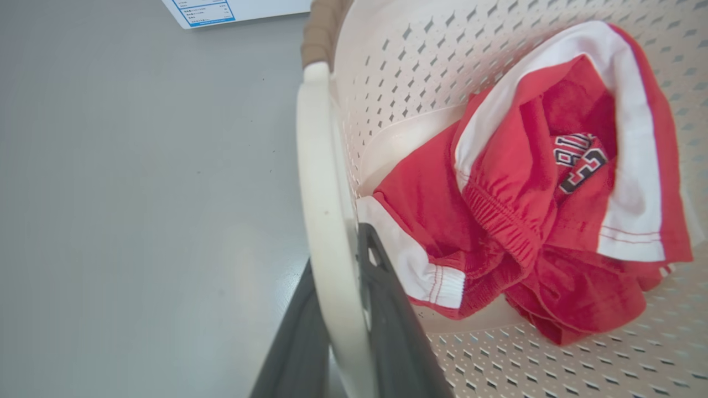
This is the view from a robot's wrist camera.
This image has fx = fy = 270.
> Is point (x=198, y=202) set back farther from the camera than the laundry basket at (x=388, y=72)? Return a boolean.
True
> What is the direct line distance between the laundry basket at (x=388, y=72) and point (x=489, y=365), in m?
About 0.19 metres.
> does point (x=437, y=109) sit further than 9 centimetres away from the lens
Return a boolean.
True
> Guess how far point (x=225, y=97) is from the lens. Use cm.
Close to 23 centimetres.
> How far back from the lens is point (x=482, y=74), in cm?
Looks like 18 centimetres.
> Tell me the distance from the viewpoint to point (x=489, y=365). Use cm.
That's 17 centimetres.
